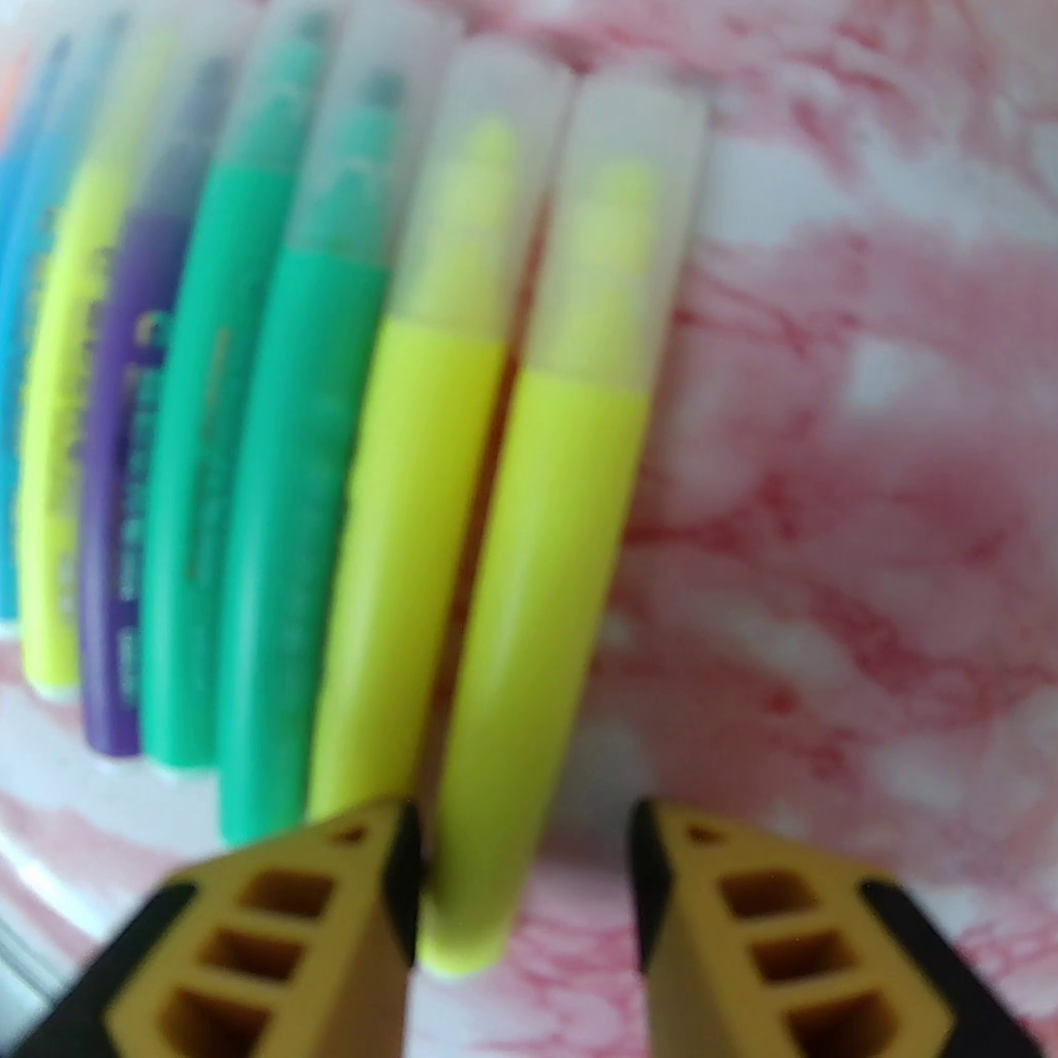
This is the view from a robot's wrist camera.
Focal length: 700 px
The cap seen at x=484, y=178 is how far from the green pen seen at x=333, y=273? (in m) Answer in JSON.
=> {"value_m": 0.022}
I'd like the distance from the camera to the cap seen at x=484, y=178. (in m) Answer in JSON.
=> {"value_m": 0.077}
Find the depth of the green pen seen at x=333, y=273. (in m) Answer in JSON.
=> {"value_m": 0.078}
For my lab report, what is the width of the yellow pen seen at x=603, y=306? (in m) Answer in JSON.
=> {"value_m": 0.015}
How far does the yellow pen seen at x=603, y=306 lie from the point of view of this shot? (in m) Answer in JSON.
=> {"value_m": 0.075}
